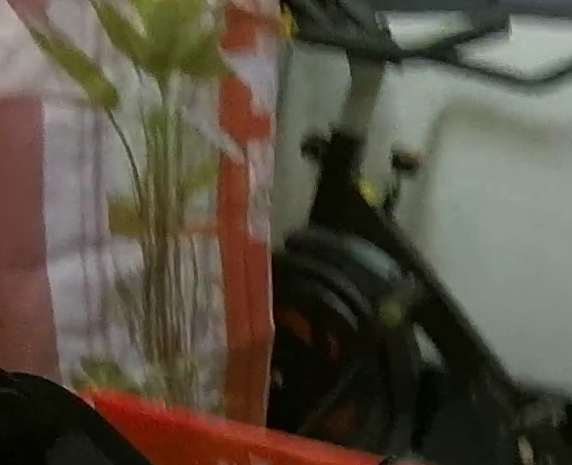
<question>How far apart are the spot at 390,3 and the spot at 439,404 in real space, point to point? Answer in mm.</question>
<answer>I'd say 958 millimetres.</answer>
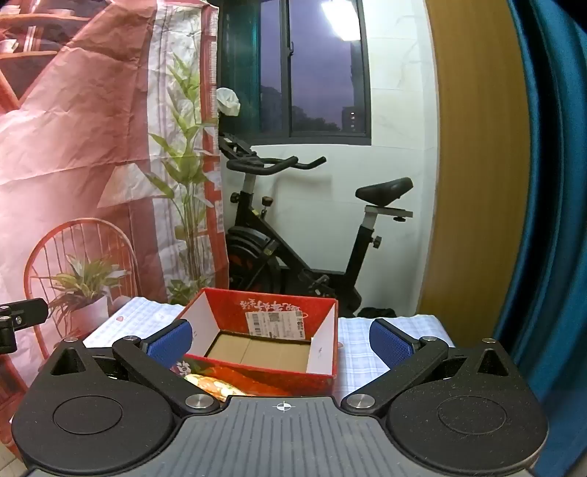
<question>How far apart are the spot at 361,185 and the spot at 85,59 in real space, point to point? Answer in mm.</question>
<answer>I'd say 1316 millimetres.</answer>
